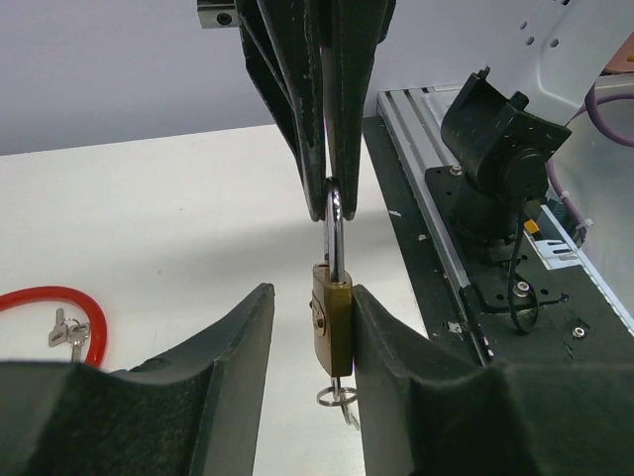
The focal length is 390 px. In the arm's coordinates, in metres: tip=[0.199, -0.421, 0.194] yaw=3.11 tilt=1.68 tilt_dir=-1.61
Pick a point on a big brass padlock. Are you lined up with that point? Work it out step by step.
Big brass padlock: pixel (331, 304)
Spot straight below the gripper: (330, 448)
Gap right in the image ~ 0.009 m
Gap up in the image ~ -0.020 m, ignoring height (the point only appears above the landing spot because of the viewpoint)
Image right, in the arm's axes = (cos(yaw), sin(yaw)) = (cos(3.11), sin(3.11)) = (-1.000, 0.032)
Image up, in the arm's axes = (-sin(yaw), cos(yaw)) = (-0.032, -1.000)
Move = gap right * image right + gap up * image up = 0.009 * (-1.000, 0.032) + (-0.020) * (-0.032, -1.000) = (-0.008, 0.020) m
Target = tip + move = (0.199, -0.421) + (-0.008, 0.020) = (0.191, -0.401) m
Distance to move = sqrt((-0.008)**2 + 0.020**2) = 0.022 m
Lined up (within 0.02 m)? 0.022 >= 0.02, so no
